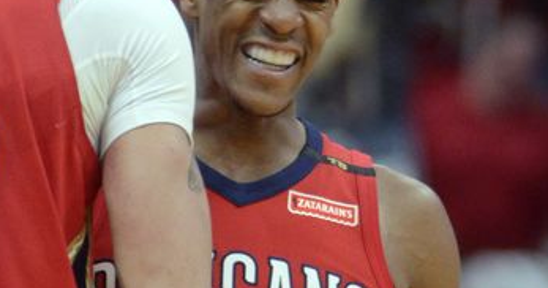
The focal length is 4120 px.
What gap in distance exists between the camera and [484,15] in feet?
65.1

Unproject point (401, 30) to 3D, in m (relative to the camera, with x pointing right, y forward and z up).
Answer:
(0.60, 19.24, 0.53)

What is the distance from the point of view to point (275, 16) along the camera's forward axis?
7.64 m

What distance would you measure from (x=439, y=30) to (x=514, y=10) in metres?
0.46

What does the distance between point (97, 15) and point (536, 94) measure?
1304 centimetres

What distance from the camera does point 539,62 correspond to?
64.4 feet

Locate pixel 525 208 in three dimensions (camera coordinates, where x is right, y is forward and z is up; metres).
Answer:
(1.17, 19.29, -0.30)

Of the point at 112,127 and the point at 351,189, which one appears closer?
the point at 112,127

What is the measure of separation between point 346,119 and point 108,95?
11.4 m

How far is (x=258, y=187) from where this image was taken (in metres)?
7.91

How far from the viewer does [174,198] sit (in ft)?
20.8

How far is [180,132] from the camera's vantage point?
646 centimetres

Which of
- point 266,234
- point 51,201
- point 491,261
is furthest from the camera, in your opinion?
point 491,261

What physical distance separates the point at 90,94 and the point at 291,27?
130 cm

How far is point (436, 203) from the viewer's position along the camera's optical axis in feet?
26.9

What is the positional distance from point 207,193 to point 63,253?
5.10 feet

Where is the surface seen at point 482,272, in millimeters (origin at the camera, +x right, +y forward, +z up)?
(957, 18947, -591)

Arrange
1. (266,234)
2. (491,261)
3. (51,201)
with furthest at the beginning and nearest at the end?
(491,261) → (266,234) → (51,201)

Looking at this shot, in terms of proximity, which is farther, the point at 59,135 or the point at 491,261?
the point at 491,261

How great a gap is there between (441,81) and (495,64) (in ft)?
0.87

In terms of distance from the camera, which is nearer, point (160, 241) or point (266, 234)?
point (160, 241)

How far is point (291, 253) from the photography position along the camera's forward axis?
780 cm

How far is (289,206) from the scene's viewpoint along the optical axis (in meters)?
7.91
